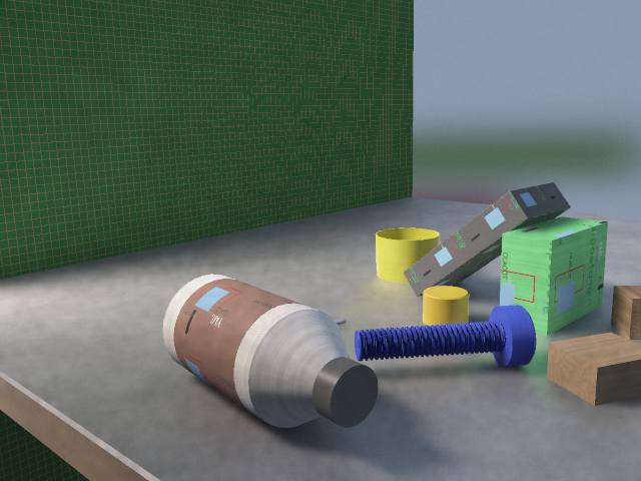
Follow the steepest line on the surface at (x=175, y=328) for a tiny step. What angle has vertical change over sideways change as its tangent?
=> roughly 75°
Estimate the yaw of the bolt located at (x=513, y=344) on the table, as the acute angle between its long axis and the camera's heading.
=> roughly 84°
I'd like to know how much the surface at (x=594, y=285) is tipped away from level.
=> roughly 90°
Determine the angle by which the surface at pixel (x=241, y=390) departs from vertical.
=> roughly 10°
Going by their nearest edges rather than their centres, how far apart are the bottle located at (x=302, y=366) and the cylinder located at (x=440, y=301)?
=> roughly 13.0cm
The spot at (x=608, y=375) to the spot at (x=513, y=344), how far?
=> roughly 5.5cm
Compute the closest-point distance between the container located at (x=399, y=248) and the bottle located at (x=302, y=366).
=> roughly 21.0cm
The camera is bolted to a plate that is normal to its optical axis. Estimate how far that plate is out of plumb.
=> roughly 12°
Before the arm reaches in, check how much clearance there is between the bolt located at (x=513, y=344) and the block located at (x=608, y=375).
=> roughly 0.8cm
